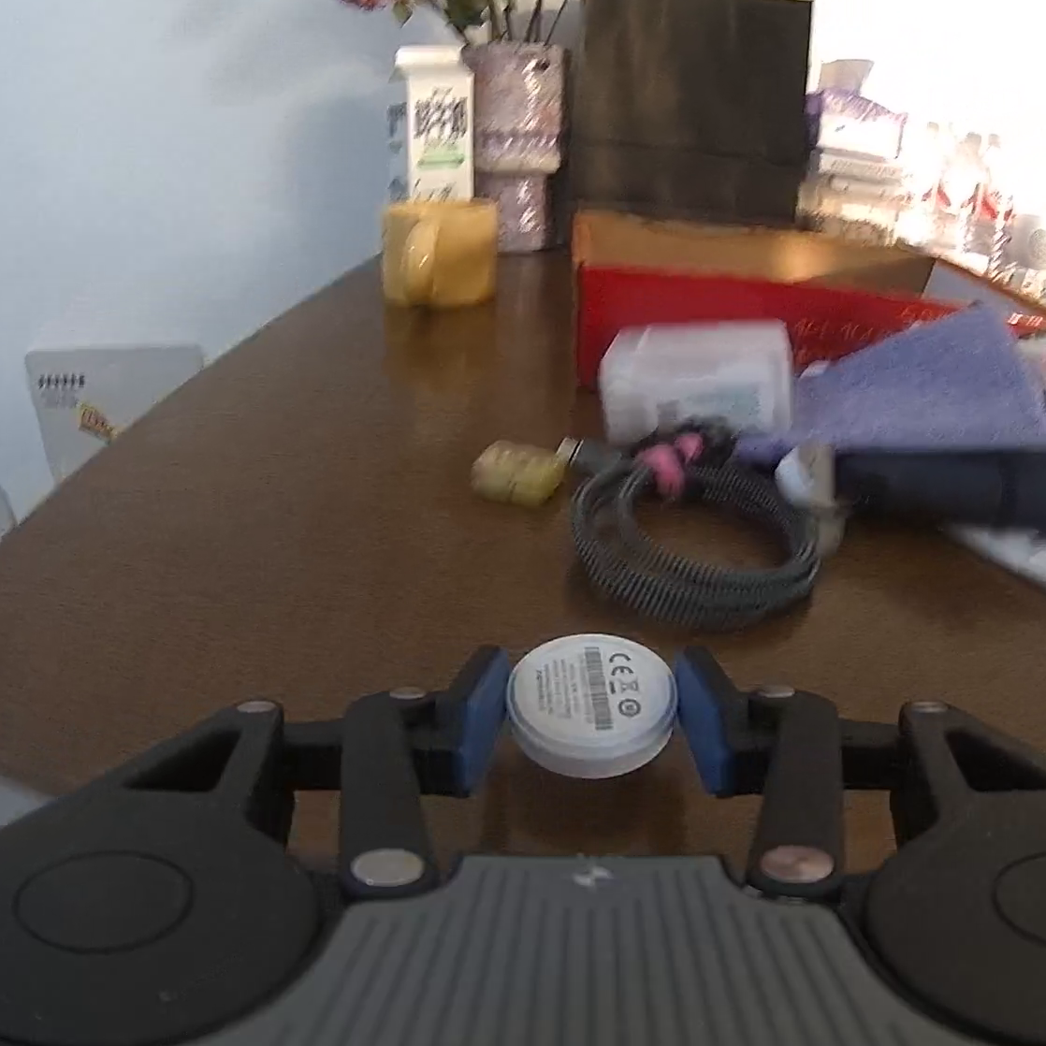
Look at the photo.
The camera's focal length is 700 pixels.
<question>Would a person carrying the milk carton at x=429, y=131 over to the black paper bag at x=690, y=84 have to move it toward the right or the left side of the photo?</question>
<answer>right</answer>
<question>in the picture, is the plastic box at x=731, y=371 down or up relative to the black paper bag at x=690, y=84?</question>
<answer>down</answer>
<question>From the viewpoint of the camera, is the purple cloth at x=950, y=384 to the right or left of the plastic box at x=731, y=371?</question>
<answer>right</answer>
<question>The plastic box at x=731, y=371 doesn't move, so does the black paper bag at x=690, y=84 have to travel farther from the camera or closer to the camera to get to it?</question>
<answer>closer</answer>
